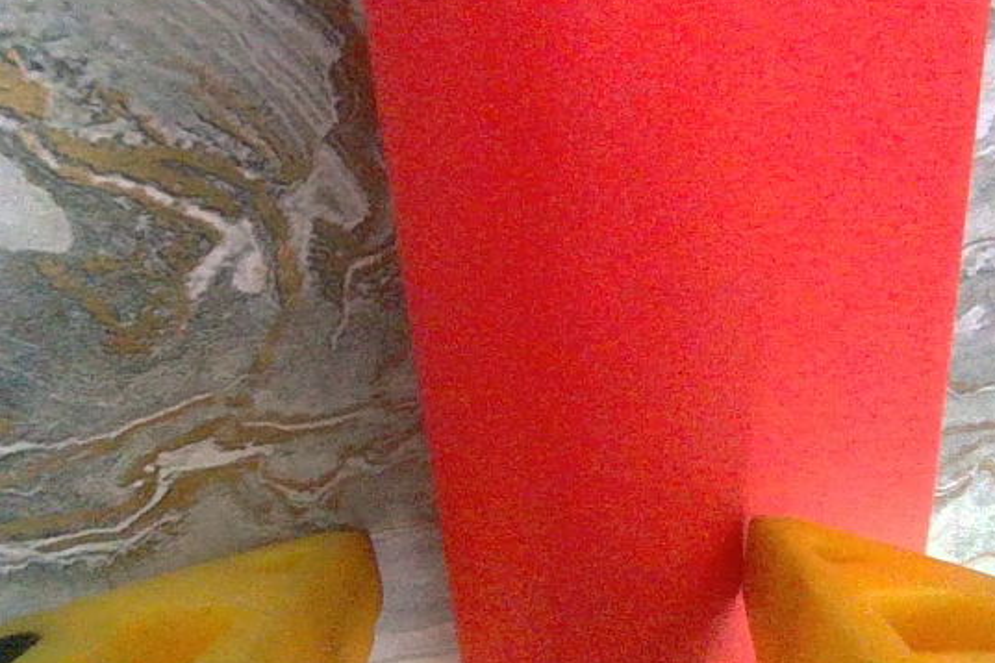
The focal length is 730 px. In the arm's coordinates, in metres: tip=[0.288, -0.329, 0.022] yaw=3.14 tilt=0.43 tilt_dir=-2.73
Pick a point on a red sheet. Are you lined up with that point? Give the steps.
Red sheet: pixel (677, 71)
Going straight down, the gripper lands at: (551, 559)
Offset right in the picture ≈ 0.015 m
Offset up in the picture ≈ 0.060 m
Picture right, in the arm's axes = (cos(yaw), sin(yaw)) = (cos(3.14), sin(3.14)) = (-1.000, 0.002)
Picture up, in the arm's axes = (-sin(yaw), cos(yaw)) = (-0.002, -1.000)
Move = offset right · picture right + offset up · picture up = 0.015 · (-1.000, 0.002) + 0.060 · (-0.002, -1.000) = (-0.015, -0.060) m
Target = tip + move = (0.288, -0.329) + (-0.015, -0.060) = (0.273, -0.389) m
Distance to move = √((-0.015)² + (-0.060)²) = 0.062 m
Lined up (within 0.02 m)? 0.062 ≥ 0.02, so no
